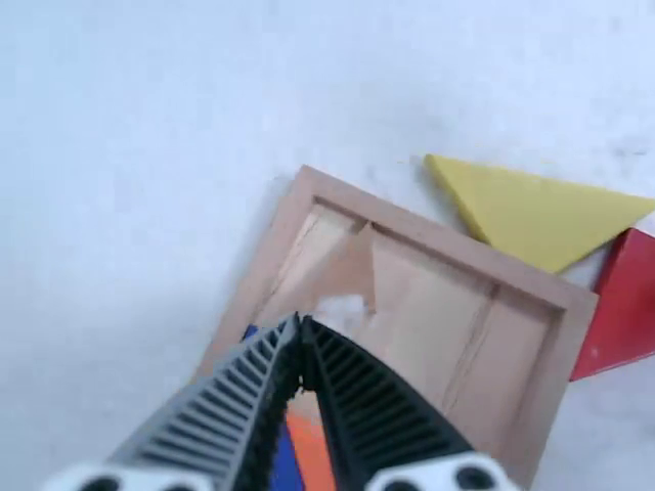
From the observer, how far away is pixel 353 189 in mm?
190

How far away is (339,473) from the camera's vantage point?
8.7 centimetres

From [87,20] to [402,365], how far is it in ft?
0.696

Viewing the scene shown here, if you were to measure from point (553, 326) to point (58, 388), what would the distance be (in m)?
0.193

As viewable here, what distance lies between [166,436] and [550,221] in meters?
0.159

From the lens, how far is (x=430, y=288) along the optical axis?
7.19 inches

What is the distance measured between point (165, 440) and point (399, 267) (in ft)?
0.392

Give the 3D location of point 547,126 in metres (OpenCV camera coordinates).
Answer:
(0.094, -0.052, 0.199)

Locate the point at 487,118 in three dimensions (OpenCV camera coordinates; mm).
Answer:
(69, -57, 201)

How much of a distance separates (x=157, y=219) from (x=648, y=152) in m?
0.208

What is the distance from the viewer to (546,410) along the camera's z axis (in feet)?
0.561

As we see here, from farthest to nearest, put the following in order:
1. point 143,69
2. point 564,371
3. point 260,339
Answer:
1. point 143,69
2. point 564,371
3. point 260,339

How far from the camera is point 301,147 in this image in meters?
0.200

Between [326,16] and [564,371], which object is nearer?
[564,371]

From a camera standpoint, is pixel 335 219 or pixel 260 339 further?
pixel 335 219

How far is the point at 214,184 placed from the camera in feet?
0.648

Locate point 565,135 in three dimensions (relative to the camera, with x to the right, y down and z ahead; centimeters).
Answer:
(10.1, -4.8, 19.7)

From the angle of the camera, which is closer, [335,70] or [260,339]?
[260,339]

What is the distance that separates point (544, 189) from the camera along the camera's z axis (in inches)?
7.34

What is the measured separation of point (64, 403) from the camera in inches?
7.08

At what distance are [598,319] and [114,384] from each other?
0.188m

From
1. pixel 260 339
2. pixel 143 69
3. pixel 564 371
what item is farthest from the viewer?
pixel 143 69

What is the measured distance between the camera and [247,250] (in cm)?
19.1
